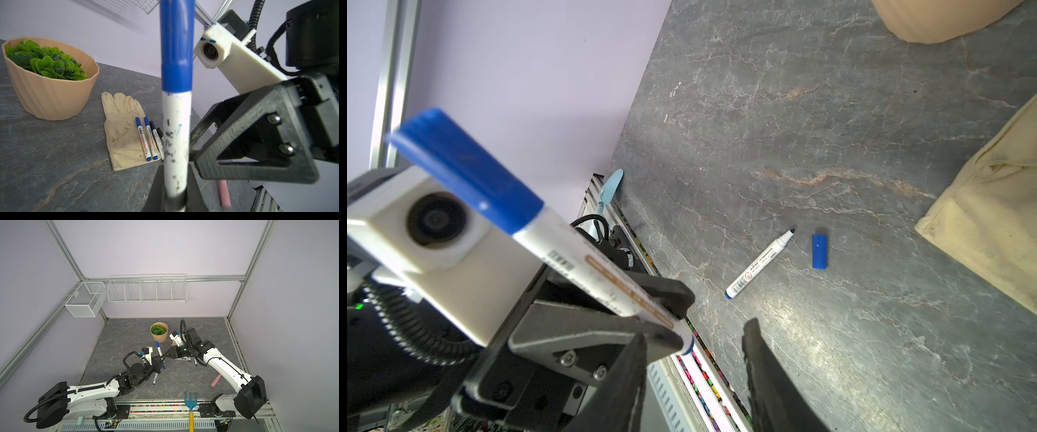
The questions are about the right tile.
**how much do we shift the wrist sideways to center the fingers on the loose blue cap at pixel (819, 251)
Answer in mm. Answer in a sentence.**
The side offset from the fingertips to the loose blue cap at pixel (819, 251) works out to 132 millimetres to the right.

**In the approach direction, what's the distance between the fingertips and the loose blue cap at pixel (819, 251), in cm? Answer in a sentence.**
Depth-wise, along the approach, the loose blue cap at pixel (819, 251) lies in front of the fingers by 14.6 centimetres.

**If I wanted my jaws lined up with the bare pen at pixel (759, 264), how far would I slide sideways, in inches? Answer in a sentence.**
Compared with the fingertips, the bare pen at pixel (759, 264) sits off to the side by 3.2 inches to the right.

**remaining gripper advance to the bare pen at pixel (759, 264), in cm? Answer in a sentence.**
The gripper's remaining advance to be level with the bare pen at pixel (759, 264) is 17.6 centimetres.

